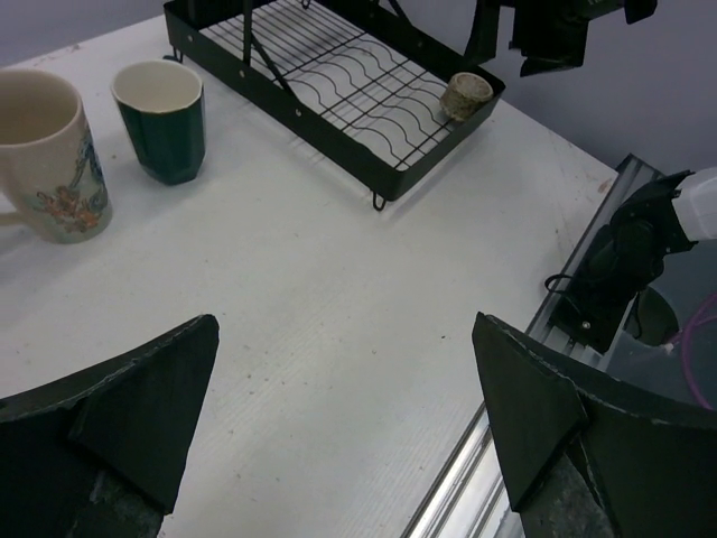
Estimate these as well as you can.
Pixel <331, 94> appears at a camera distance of 0.618 m.
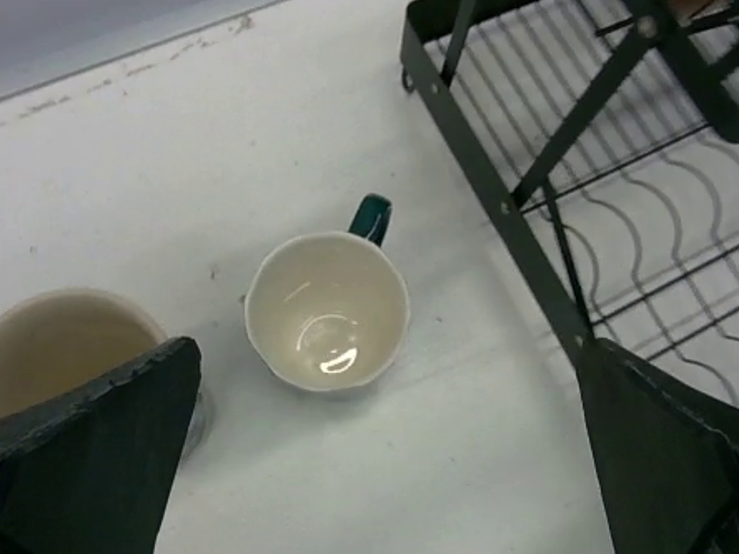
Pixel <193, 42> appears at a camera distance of 0.492 m.
